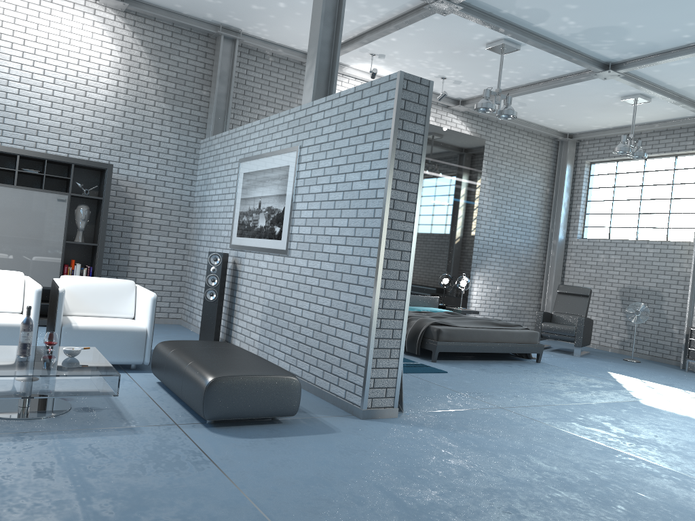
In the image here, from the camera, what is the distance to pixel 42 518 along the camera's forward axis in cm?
232

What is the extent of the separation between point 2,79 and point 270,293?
4.14 meters

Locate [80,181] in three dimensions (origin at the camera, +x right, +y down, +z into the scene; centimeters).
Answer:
(-318, -94, 716)

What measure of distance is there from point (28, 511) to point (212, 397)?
1.37 meters

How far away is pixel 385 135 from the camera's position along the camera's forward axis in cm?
437

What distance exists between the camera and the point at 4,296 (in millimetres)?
5019

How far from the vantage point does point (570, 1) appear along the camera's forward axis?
6.17 meters

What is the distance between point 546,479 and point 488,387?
102 inches

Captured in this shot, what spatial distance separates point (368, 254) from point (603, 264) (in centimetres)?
799

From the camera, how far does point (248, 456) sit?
3.26 meters

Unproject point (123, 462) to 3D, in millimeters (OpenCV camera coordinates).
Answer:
(-1109, 1002, 2976)

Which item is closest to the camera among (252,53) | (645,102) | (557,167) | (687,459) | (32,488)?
(32,488)

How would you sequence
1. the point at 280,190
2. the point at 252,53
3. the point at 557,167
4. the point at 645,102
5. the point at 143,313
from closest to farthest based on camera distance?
the point at 143,313, the point at 280,190, the point at 252,53, the point at 645,102, the point at 557,167

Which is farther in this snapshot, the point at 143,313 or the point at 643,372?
the point at 643,372

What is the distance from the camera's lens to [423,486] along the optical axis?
3113mm

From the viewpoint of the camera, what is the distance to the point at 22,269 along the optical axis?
6.57 meters

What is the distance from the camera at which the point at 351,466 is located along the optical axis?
3291 millimetres

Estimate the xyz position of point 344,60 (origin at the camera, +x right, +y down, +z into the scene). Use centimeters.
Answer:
(-4, -292, 875)

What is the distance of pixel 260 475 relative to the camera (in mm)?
3007

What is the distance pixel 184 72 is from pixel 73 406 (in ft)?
17.6

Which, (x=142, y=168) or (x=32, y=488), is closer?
(x=32, y=488)

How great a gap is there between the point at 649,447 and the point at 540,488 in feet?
5.31

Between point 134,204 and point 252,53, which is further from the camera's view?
point 252,53
